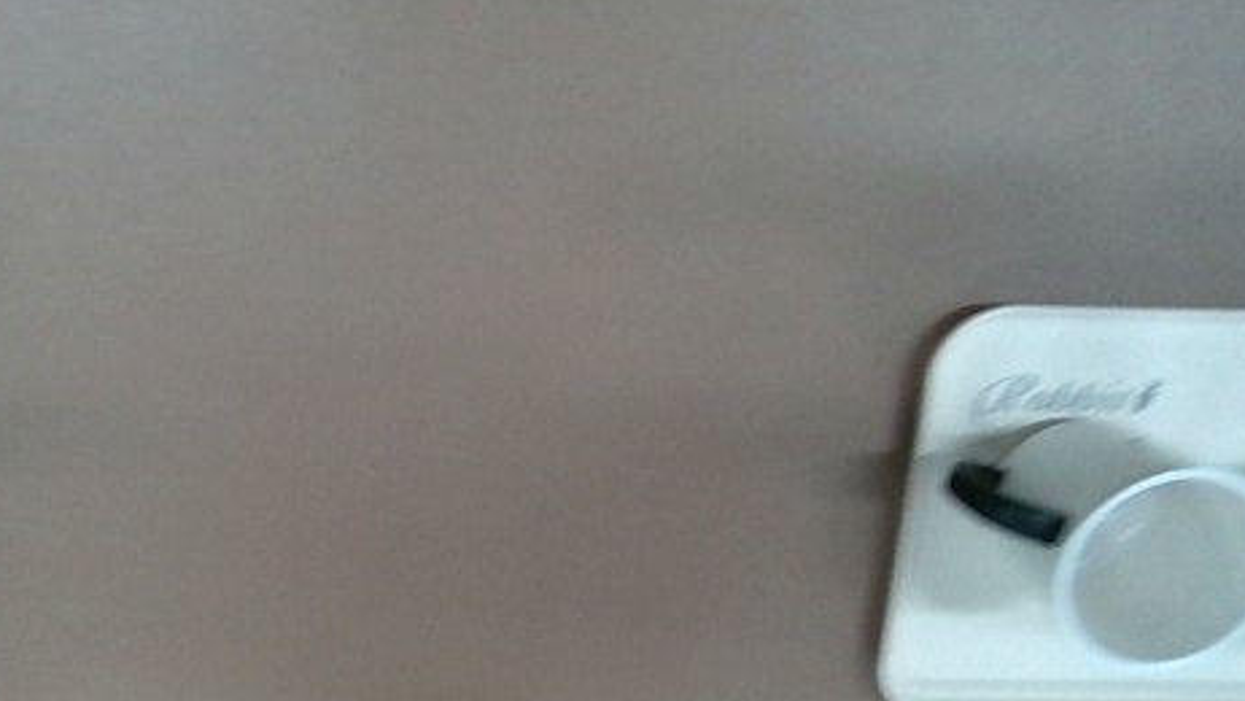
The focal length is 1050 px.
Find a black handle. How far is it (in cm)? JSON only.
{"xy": [976, 486], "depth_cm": 46.5}
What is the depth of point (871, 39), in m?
0.446
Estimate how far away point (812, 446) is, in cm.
51.0
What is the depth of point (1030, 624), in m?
0.539
